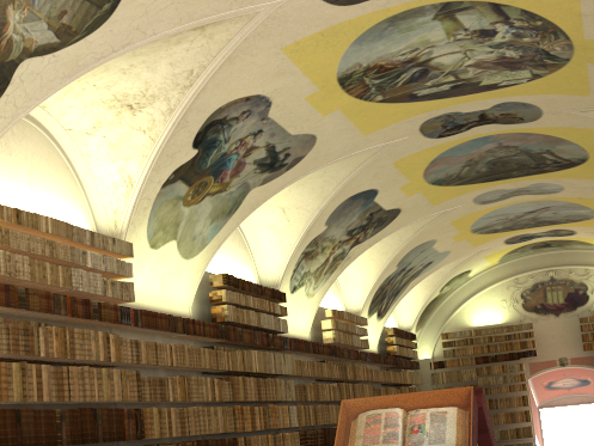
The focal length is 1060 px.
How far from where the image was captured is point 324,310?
96.0 ft

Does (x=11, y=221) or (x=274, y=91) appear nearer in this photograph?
(x=11, y=221)

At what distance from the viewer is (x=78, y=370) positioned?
14128 millimetres

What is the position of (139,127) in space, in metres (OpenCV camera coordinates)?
(-2.34, -1.42, 15.78)

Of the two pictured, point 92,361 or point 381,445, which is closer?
point 381,445

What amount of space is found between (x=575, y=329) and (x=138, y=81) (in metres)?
27.6

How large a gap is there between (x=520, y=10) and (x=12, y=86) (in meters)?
7.35

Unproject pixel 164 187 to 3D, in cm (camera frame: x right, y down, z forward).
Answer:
(-212, -57, 1694)

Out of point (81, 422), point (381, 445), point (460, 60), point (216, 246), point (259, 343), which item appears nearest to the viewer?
point (381, 445)

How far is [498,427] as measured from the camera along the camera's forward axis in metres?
39.2

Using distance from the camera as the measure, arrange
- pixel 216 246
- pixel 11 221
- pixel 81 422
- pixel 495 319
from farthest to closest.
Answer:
pixel 495 319, pixel 216 246, pixel 81 422, pixel 11 221

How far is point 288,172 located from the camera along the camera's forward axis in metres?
20.2

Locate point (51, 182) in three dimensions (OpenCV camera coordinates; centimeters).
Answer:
(-359, -59, 1556)

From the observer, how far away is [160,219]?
57.3 ft

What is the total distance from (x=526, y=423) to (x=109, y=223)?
2615 centimetres

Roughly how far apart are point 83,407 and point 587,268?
27.6 metres

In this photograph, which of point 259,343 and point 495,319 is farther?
point 495,319

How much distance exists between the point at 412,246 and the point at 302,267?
690 centimetres

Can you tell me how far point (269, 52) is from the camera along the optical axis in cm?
1541

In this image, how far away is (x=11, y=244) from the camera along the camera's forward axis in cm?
1299

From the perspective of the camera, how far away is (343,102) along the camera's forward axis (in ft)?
60.3

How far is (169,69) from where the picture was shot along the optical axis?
15.0 meters

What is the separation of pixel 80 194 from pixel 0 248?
3.48 meters
